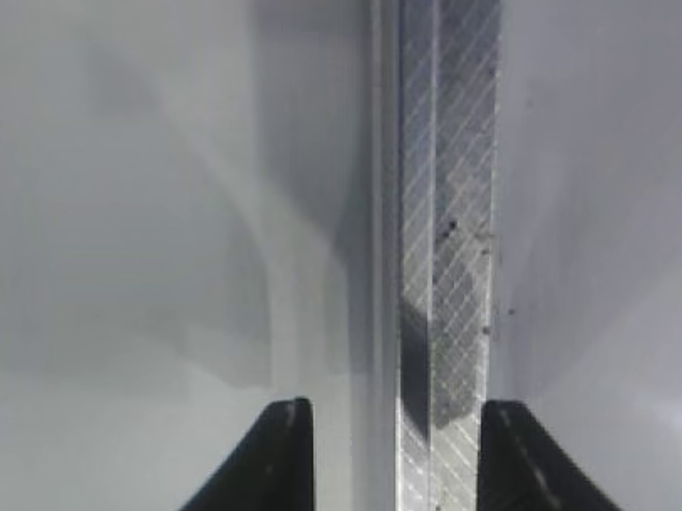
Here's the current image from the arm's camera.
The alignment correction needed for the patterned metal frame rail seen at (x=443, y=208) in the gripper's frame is 0.7 cm to the right and 3.3 cm up.
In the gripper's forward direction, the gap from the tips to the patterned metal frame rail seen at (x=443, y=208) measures 2.0 cm.
